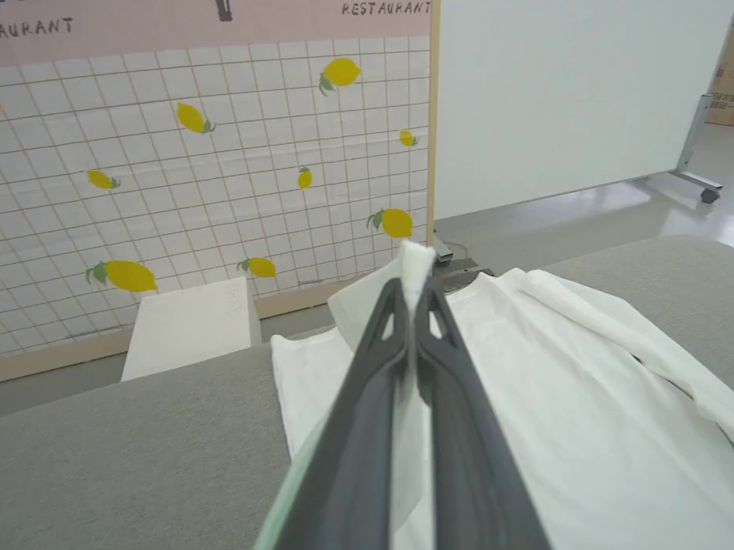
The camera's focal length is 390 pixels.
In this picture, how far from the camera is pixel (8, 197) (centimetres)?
71 centimetres.
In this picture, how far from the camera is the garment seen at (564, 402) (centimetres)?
35 centimetres.
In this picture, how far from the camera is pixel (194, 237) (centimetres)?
85 centimetres.
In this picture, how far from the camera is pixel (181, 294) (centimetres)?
90 centimetres.
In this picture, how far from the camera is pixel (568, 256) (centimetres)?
116 centimetres.
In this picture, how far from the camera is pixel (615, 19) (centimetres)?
102 centimetres.
